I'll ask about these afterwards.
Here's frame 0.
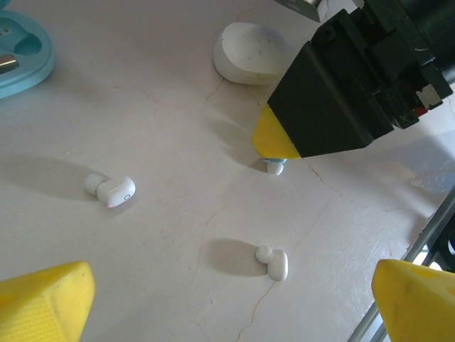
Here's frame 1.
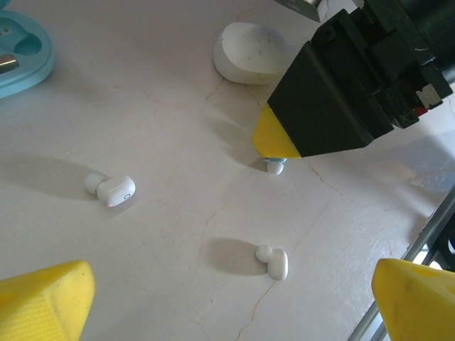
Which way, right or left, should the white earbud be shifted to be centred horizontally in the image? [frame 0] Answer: right
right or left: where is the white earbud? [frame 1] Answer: left
